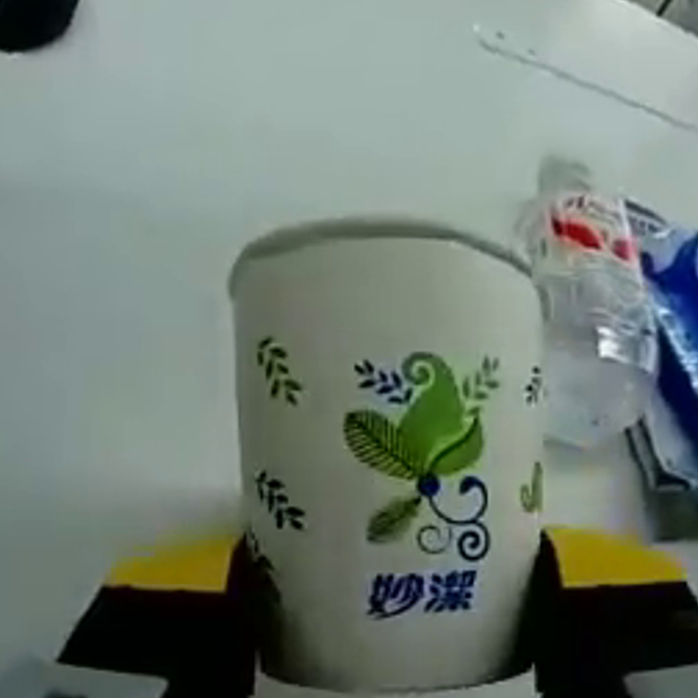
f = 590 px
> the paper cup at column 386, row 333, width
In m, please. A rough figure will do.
The physical width of the paper cup at column 386, row 333 comes out to 0.05 m.
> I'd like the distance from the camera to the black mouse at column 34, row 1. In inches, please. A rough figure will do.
In camera coordinates, the black mouse at column 34, row 1 has a depth of 11 in.
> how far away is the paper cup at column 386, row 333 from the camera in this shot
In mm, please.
The camera is separated from the paper cup at column 386, row 333 by 94 mm.
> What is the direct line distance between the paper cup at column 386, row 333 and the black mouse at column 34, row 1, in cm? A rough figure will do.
From the paper cup at column 386, row 333 to the black mouse at column 34, row 1 it is 35 cm.
